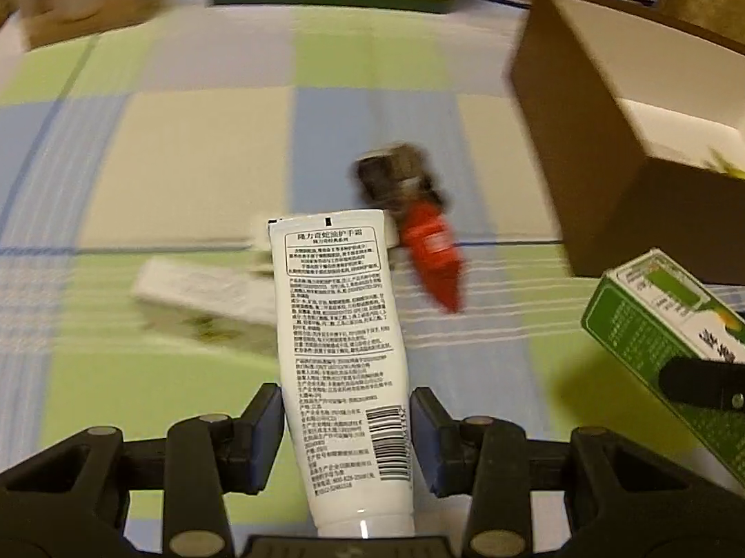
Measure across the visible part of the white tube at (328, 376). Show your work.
Real span ≈ 4.1 cm
Edge pixels: (279, 381), (408, 370)
Apparent span = √((408 − 279)² + (381 − 370)²) = 129 px
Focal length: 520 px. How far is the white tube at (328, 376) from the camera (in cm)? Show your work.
Distance from the camera = focal length × real span ÷ apparent span = 520 × 4.1 ÷ 129 = 16.5 cm
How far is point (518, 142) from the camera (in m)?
0.42
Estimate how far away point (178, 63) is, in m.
0.44
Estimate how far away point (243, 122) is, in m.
0.40
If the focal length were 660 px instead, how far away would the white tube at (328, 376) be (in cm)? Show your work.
Distance from the camera = focal length × real span ÷ apparent span = 660 × 4.1 ÷ 129 = 21.0 cm
